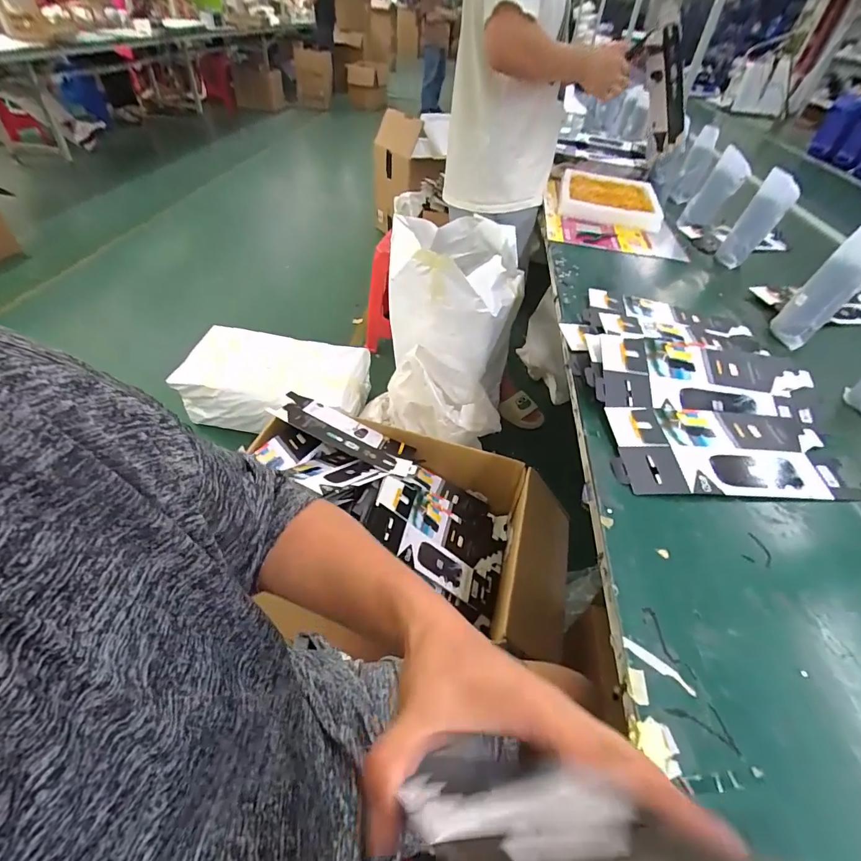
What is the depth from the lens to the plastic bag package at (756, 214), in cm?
106.5
